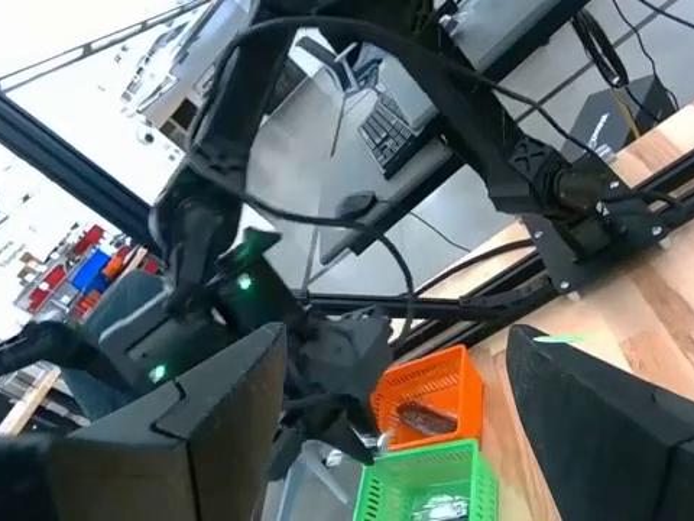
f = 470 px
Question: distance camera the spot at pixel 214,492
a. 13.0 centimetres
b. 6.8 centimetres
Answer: b

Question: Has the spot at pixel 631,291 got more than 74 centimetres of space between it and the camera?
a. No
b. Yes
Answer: a

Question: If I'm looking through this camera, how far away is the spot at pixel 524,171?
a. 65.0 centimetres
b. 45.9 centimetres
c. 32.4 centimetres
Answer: b

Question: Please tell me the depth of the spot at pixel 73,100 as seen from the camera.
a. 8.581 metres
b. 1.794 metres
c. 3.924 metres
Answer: c

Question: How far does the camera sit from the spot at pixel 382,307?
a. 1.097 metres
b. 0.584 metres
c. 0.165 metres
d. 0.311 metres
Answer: b

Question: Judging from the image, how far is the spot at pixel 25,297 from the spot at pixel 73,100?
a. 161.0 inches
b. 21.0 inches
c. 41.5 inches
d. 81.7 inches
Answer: d

